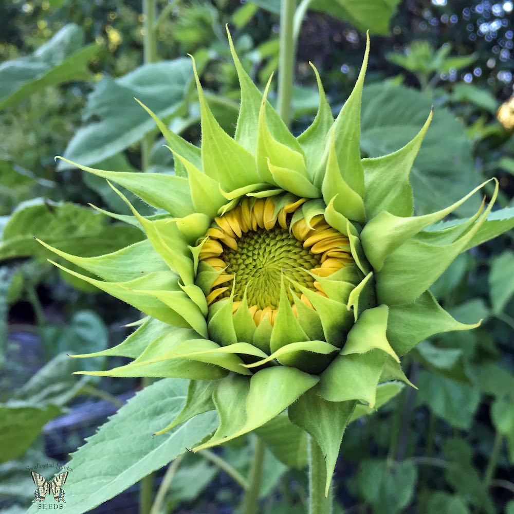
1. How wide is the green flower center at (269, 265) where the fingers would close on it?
30 millimetres
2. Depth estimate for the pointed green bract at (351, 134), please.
228 millimetres
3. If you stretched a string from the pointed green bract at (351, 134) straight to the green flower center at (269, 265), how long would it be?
48 millimetres
